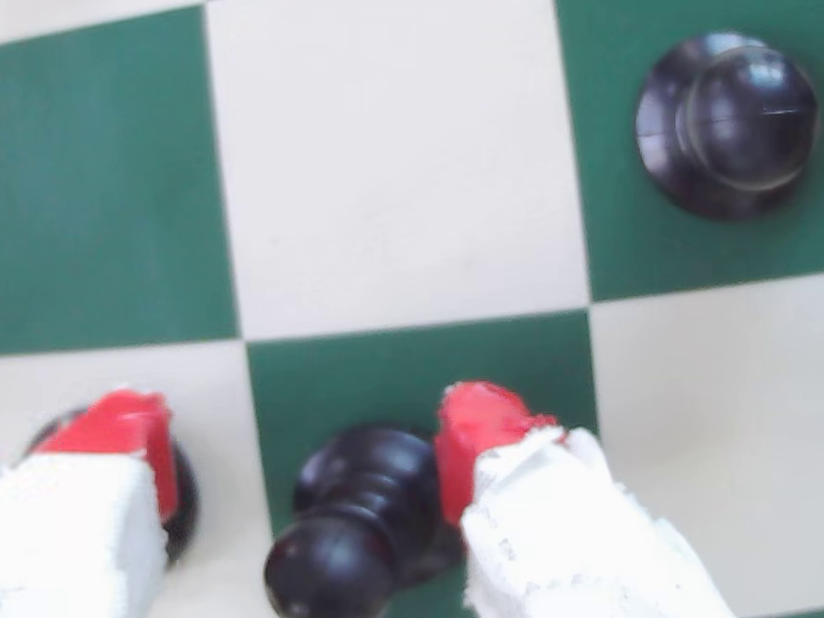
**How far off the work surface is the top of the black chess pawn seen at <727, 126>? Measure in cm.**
3.0 cm

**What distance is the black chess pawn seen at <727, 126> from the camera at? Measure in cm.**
8.7 cm

